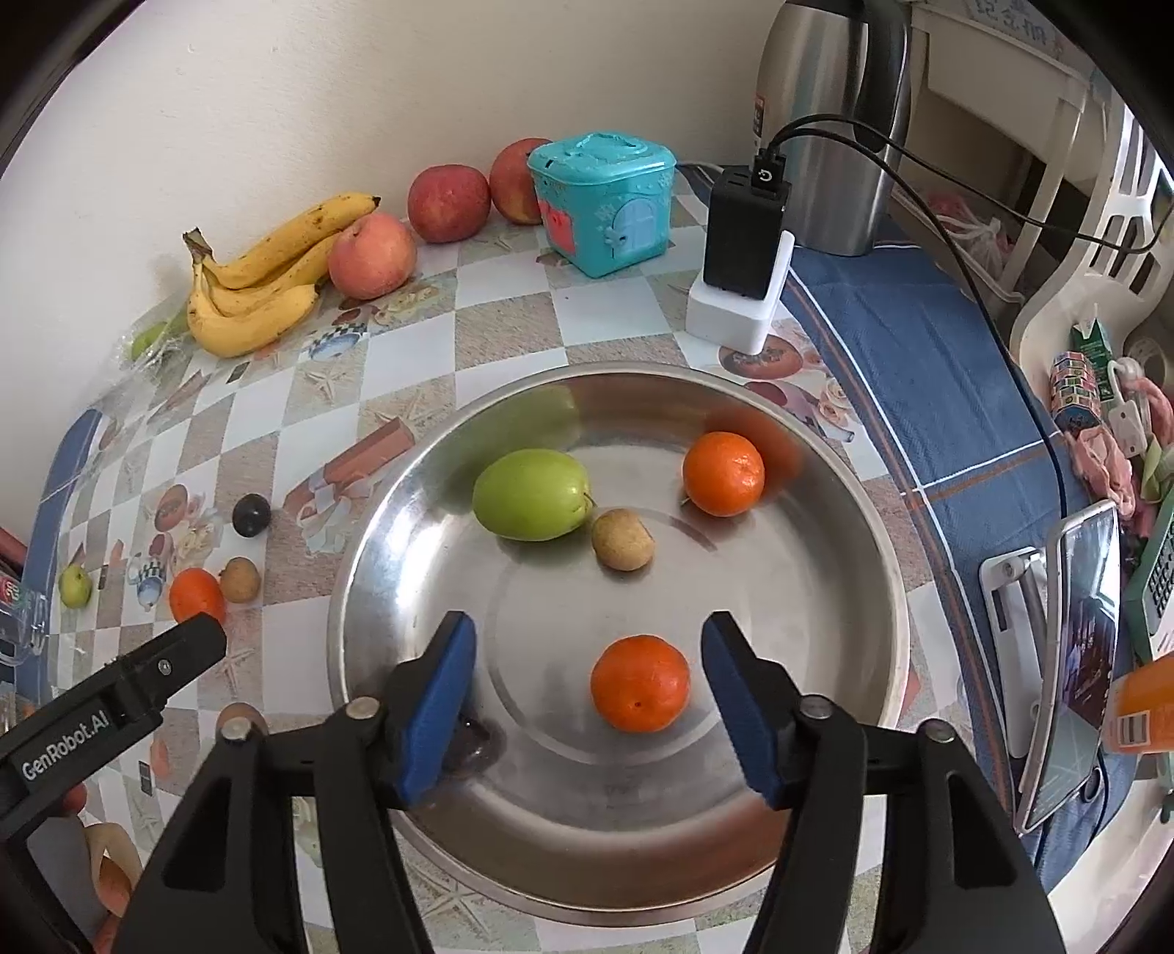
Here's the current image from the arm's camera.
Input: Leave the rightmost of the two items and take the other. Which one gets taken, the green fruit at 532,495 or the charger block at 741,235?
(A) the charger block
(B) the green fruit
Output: B
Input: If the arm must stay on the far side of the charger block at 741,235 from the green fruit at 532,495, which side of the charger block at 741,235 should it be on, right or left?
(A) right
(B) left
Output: A
